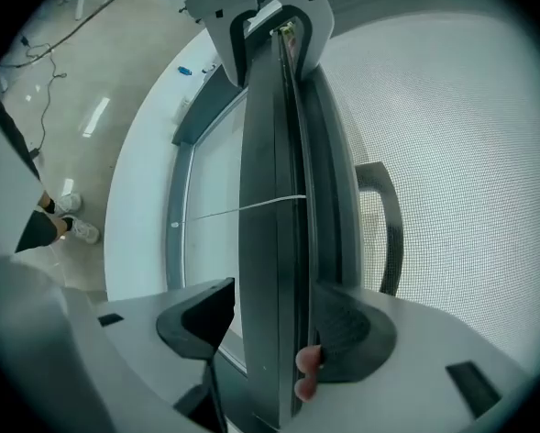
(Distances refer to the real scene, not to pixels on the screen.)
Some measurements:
The estimated distance from the spot at pixel (314, 88) to the spot at pixel (265, 266) is 18.3 centimetres.
Comparing the spot at pixel (152, 169) and the spot at pixel (265, 266), the smaller distance from the camera belongs to the spot at pixel (265, 266).
From the viewpoint of this photo, the spot at pixel (181, 283) is 57.1 centimetres away.
The segment joining the spot at pixel (207, 220) and the spot at pixel (152, 169) has a length of 41.9 centimetres.
The range from the camera to the spot at pixel (354, 197) is 8.9 centimetres.
